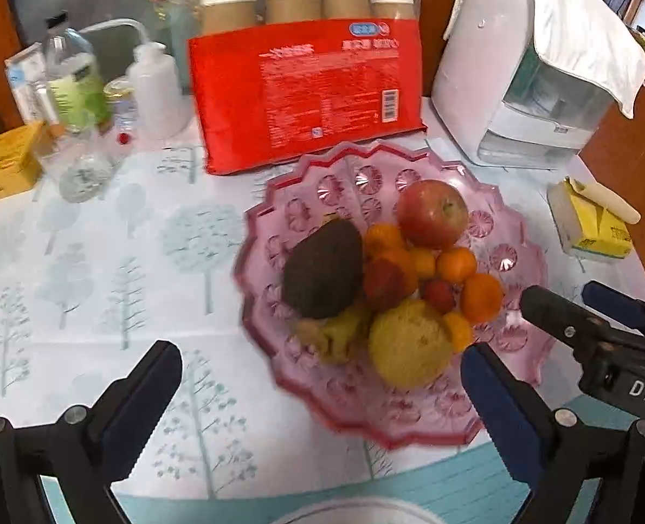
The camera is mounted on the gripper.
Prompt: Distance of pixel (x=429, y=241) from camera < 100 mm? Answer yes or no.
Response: no

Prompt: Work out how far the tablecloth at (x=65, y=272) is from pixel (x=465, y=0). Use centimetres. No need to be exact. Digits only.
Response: 57

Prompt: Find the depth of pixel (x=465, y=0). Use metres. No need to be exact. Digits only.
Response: 0.30

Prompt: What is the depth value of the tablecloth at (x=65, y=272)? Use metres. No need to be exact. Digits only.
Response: 0.27

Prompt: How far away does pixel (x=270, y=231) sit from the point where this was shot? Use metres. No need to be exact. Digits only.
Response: 0.26

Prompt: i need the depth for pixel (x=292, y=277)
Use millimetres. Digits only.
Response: 229

